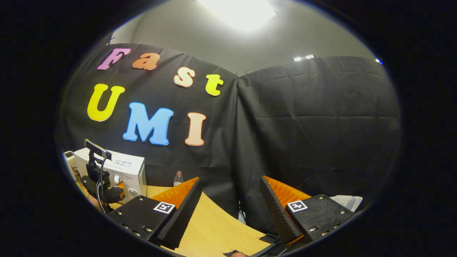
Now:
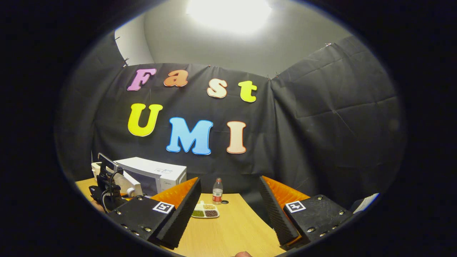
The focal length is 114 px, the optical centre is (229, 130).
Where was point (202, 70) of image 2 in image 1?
[174, 56]
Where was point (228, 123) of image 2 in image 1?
[189, 114]
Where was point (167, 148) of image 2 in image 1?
[124, 136]
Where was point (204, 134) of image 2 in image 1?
[163, 123]
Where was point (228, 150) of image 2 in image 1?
[187, 141]
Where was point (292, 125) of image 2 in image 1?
[251, 123]
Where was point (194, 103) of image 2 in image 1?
[158, 90]
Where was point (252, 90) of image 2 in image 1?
[218, 84]
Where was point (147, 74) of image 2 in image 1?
[121, 53]
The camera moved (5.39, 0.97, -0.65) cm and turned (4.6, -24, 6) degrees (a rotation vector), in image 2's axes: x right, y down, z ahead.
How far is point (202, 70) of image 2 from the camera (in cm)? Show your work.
Same point in image 1: (174, 56)
Lens distortion: too large to triangulate
Depth by eye ≈ 96.6 cm
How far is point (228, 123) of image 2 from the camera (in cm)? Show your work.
Same point in image 1: (189, 114)
Lens distortion: small
With the camera's turn undone = (189, 114) rotated by (-4.6, 24, -6) degrees = (237, 126)
Shift in x = 237 - 228 = 9 px, too small to triangulate
Depth by eye ≈ 94.7 cm
